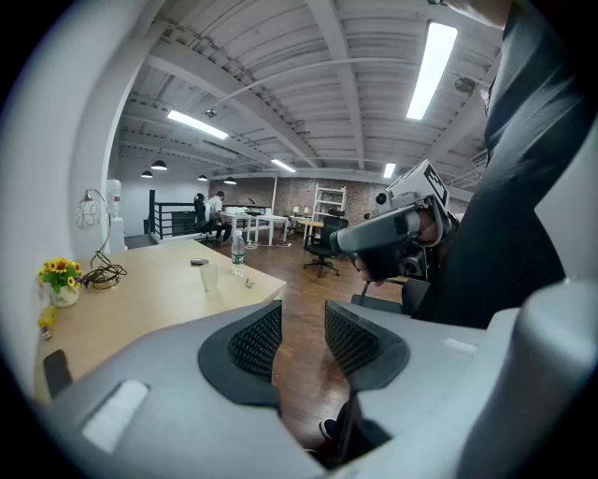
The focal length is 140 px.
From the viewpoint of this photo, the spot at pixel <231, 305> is 0.470 meters away.
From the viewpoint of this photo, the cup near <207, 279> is 0.505 meters away.
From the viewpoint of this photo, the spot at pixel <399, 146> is 2.668 meters away.
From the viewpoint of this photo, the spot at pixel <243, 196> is 5.612 meters away.
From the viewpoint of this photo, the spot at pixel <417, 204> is 0.133 meters away.
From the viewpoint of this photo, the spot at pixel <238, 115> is 2.328 meters away.
